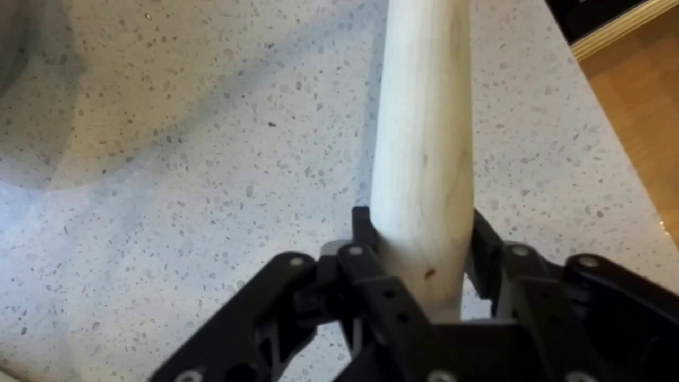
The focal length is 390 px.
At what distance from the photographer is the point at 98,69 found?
19.9 centimetres

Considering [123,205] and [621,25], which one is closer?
[123,205]

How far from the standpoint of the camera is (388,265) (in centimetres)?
14.6

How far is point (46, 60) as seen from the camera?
200mm

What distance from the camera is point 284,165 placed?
19.9 cm

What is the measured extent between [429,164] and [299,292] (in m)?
0.069

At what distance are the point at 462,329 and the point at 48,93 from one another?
226 millimetres

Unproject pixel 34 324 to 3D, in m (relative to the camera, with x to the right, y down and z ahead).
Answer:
(-0.167, 0.072, 0.211)

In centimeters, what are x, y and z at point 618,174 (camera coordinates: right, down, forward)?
(13.8, -0.9, 19.4)

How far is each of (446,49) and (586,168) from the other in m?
0.100

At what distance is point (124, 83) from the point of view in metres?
0.199

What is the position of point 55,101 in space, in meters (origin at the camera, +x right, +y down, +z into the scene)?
(-0.148, -0.047, 0.201)

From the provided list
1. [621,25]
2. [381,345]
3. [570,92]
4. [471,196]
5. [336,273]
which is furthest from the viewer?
[621,25]

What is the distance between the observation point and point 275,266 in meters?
0.117

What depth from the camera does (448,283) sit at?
0.144 metres

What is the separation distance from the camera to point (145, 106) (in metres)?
0.200

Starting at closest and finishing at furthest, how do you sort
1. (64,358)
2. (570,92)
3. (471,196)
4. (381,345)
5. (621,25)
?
(381,345)
(471,196)
(570,92)
(64,358)
(621,25)

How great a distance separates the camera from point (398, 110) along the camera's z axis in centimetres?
15.5

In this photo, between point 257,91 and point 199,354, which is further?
point 257,91

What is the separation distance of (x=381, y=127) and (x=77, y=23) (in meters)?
0.165

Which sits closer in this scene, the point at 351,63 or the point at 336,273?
the point at 336,273

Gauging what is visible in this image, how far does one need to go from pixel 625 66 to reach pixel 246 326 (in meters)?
0.382

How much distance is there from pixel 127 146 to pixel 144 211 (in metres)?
0.035
